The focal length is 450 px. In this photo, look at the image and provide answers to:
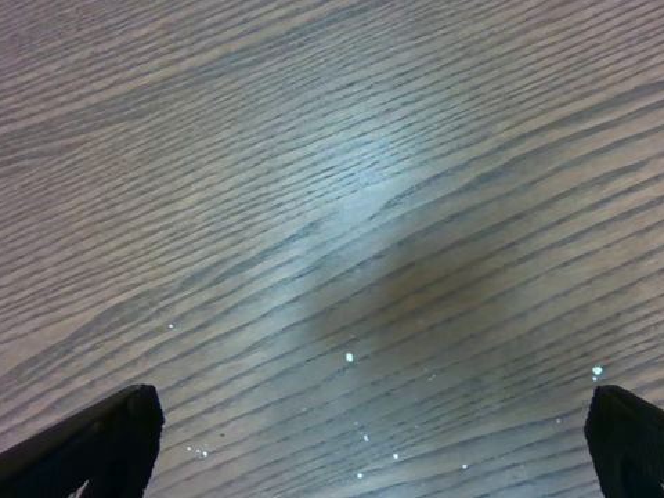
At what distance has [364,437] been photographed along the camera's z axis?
21.8 cm

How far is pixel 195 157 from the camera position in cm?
22.4

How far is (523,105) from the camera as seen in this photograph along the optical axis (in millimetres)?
200

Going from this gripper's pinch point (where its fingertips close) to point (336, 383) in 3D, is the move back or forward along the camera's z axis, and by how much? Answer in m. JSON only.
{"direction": "forward", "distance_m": 0.124}

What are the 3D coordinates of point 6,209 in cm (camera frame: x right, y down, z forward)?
(-16.5, -2.0, 24.0)

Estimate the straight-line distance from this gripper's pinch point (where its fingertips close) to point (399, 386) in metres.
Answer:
0.126

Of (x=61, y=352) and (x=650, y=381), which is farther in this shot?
(x=61, y=352)

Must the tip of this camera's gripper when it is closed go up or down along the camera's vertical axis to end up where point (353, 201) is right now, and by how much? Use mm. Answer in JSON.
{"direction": "up", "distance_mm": 57}

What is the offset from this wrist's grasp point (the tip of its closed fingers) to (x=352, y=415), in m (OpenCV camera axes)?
(0.003, 0.047, 0.123)

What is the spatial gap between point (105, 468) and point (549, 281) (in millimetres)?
187

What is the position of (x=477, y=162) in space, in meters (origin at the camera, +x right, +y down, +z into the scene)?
(0.068, -0.040, 0.204)

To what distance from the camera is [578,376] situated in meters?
0.201

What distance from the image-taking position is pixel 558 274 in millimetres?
201

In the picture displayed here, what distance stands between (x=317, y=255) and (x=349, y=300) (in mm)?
27

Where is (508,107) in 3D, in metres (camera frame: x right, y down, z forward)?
(0.082, -0.066, 0.201)

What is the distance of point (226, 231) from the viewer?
22.4 centimetres

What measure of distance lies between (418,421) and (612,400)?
0.467 ft

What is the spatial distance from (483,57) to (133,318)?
0.212 meters

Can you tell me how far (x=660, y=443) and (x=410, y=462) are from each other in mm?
165

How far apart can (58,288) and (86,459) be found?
190 millimetres

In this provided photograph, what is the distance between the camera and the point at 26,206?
23.8 centimetres

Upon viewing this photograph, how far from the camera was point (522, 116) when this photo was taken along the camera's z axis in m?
0.201

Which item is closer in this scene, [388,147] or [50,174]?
[388,147]

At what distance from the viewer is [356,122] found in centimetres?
21.2
